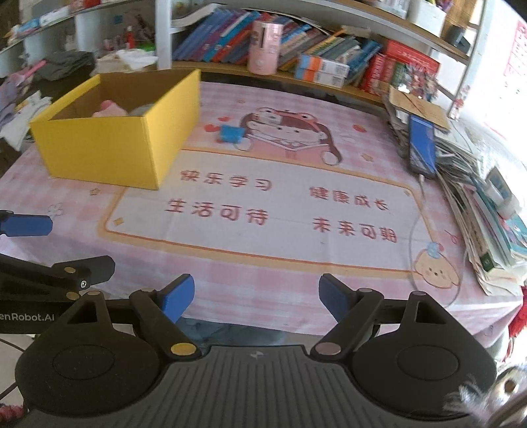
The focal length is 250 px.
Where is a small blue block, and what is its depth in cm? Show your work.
Position in the image: (231, 133)
Edge pixels: (218, 132), (243, 137)
Span in pixels = √((243 − 218)² + (137 − 132)²) = 25 px
Actual span ≈ 4.6 cm
Distance from the camera = focal length × actual span ÷ span in pixels = 250 × 4.6 ÷ 25 = 46.0 cm
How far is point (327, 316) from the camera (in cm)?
24.5
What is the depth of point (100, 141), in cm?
26.8
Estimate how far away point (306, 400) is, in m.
0.041
